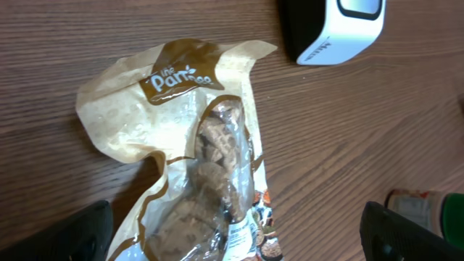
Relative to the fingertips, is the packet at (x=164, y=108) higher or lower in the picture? higher
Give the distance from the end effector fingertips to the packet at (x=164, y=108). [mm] 99
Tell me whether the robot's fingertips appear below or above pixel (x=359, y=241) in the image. above
